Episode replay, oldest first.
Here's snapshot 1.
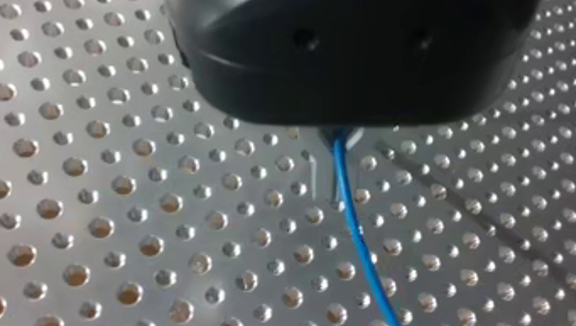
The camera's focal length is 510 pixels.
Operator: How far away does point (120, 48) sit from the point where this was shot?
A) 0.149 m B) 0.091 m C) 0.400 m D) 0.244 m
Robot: D) 0.244 m
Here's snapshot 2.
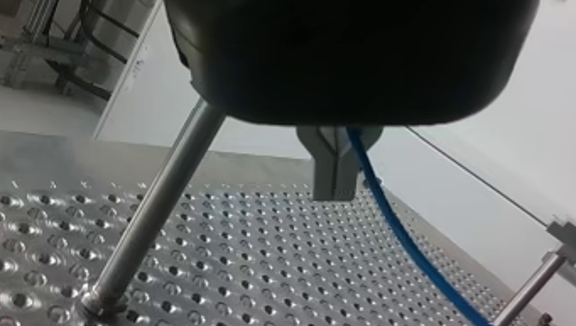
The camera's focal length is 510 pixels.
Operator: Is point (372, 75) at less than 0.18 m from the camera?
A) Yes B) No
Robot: A) Yes
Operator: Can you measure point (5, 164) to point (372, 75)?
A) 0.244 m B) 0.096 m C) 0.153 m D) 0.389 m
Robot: A) 0.244 m
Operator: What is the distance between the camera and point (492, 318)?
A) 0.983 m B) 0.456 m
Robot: B) 0.456 m
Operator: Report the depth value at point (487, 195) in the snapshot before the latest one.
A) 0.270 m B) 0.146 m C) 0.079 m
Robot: A) 0.270 m
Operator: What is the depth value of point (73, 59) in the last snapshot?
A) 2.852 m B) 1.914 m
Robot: B) 1.914 m
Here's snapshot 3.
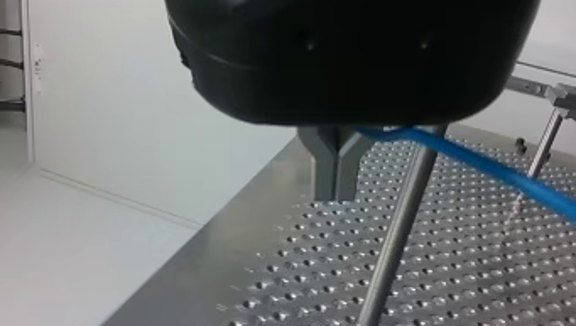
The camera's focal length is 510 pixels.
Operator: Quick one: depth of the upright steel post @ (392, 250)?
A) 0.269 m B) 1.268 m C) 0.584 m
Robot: A) 0.269 m
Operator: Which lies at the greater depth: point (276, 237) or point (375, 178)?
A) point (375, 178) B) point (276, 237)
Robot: A) point (375, 178)
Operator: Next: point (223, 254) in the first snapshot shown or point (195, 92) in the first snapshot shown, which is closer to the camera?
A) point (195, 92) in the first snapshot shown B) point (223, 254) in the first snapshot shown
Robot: B) point (223, 254) in the first snapshot shown
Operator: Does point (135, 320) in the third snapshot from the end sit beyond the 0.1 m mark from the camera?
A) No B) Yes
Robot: B) Yes
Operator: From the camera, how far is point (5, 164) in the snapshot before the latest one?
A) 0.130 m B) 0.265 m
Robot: B) 0.265 m
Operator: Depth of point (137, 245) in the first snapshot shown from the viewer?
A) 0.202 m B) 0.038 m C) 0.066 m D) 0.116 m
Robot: A) 0.202 m
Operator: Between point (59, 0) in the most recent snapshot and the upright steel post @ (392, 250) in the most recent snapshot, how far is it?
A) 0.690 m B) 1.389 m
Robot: B) 1.389 m
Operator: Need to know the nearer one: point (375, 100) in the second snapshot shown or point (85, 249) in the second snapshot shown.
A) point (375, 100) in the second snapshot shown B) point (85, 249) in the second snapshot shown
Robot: A) point (375, 100) in the second snapshot shown
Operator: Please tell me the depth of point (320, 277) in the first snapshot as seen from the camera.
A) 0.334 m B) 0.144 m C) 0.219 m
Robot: C) 0.219 m
